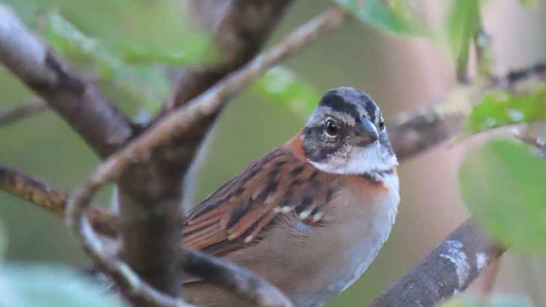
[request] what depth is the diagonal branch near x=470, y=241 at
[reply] 41.9 centimetres.
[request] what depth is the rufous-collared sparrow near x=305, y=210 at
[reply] 46.8 centimetres.
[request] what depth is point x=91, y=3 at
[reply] 19.7 centimetres.
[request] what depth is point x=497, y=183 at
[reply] 20.8 centimetres.
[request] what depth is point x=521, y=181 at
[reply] 20.7 centimetres.
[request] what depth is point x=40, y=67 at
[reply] 24.3 centimetres.
